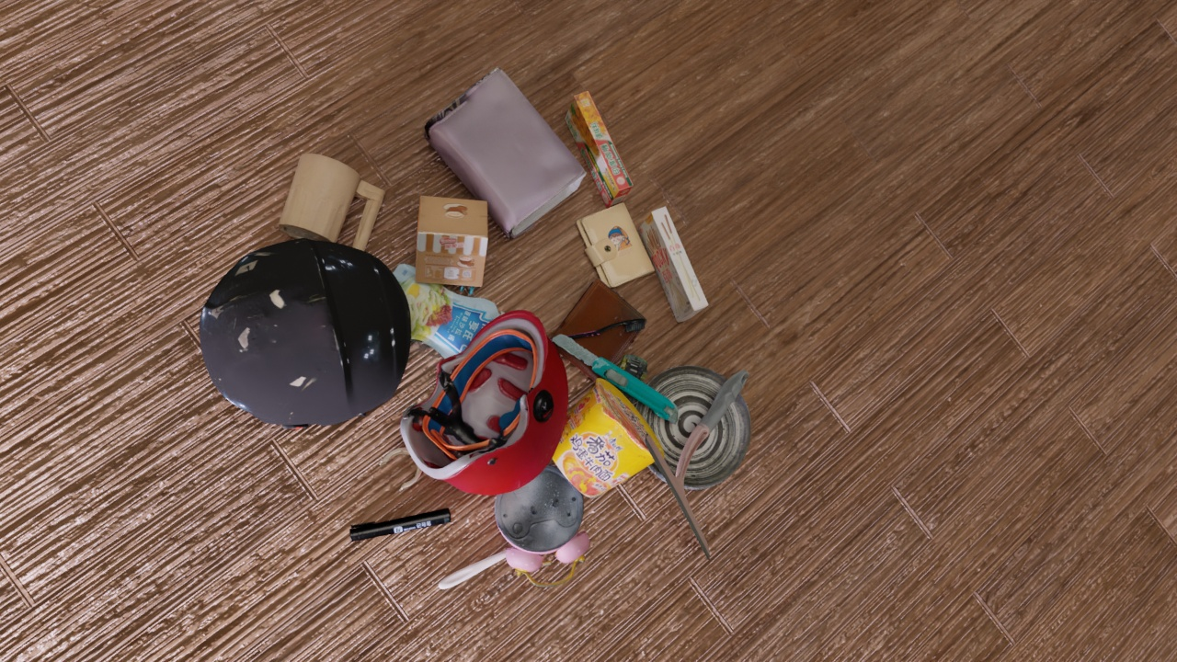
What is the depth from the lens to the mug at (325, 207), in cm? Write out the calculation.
Edges: (289, 190), (377, 218)
Real size across the view ≈ 12.7 cm
Size in the image = √((377 - 289)² + (218 - 190)²) = 92 px
Focal length ≈ 840 px
Distance from the camera = focal length × real size / size in the image = 840 × 12.7 / 92 = 116.0 cm
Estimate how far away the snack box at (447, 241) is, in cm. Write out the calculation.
Edges: (451, 198), (451, 285)
Real size across the view ≈ 11.9 cm
Size in the image = 285 - 198 = 87 px
Distance from the camera = focal length × real size / size in the image = 840 × 11.9 / 87 = 114.9 cm
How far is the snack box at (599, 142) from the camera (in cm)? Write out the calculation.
Edges: (574, 96), (622, 198)
Real size across the view ≈ 16.6 cm
Size in the image = √((622 - 574)² + (198 - 96)²) = 113 px
Distance from the camera = focal length × real size / size in the image = 840 × 16.6 / 113 = 123.4 cm
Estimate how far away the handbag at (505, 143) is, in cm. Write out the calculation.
Edges: (457, 98), (550, 210)
Real size across the view ≈ 20.8 cm
Size in the image = √((550 - 457)² + (210 - 98)²) = 146 px
Distance from the camera = focal length × real size / size in the image = 840 × 20.8 / 146 = 119.7 cm
